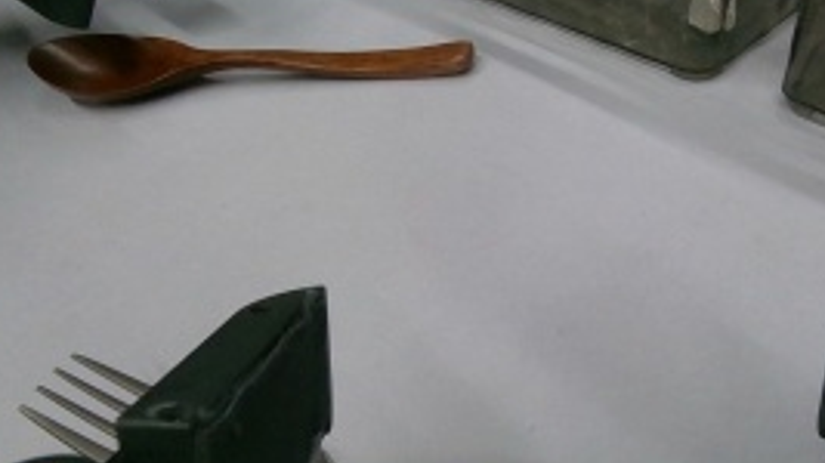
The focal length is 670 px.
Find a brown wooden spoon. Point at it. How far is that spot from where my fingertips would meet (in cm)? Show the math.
Where the fingertips would meet: at (562, 314), depth: about 11.2 cm
Brown wooden spoon: at (103, 66), depth: about 26.8 cm
Forward = object depth - fingertip depth = 26.8 - 11.2 = 15.6 cm
Right of the fingertips: about -17.2 cm
Down from the fingertips: about -9.0 cm
Straight-line distance = sqrt(forward^2 + right^2 + down^2) = sqrt(15.6^2 + (-17.2)^2 + (-9.0)^2) = 24.9 cm
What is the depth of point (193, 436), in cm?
6.1
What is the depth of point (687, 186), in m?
0.20
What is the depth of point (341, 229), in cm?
20.5
